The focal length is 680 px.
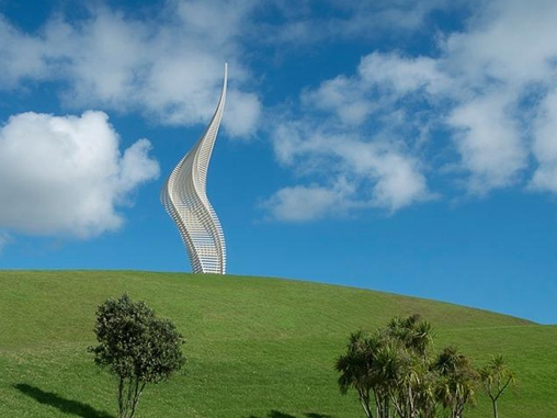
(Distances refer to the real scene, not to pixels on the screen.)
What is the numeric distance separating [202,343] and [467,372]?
27.9m

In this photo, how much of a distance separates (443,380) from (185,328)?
34.2 m

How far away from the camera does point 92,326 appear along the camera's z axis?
214 feet

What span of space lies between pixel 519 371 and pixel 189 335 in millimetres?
29787

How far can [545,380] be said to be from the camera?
58.3 m

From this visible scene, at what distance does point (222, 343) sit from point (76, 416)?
84.3 feet

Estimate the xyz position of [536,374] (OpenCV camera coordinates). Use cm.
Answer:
(2192, 1414, 5936)

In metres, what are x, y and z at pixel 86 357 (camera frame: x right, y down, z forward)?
(-14.58, 11.23, 50.69)

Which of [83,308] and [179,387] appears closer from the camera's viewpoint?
[179,387]

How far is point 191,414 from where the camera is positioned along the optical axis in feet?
139

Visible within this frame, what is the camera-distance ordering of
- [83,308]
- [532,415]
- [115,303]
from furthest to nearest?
[83,308], [532,415], [115,303]

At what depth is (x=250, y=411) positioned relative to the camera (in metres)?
44.4

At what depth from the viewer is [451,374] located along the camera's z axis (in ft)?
131

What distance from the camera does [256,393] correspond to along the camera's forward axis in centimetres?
4819

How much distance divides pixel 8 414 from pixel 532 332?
61747mm

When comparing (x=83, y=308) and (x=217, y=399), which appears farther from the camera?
(x=83, y=308)

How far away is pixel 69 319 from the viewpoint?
66802 millimetres

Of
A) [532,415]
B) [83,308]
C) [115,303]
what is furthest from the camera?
[83,308]

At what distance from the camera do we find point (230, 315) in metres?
76.5

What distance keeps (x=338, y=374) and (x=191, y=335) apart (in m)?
17.1

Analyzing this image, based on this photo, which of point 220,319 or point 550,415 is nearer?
point 550,415

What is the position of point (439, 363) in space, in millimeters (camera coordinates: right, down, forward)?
(9560, 9262, 41287)

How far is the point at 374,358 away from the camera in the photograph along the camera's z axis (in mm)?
38755
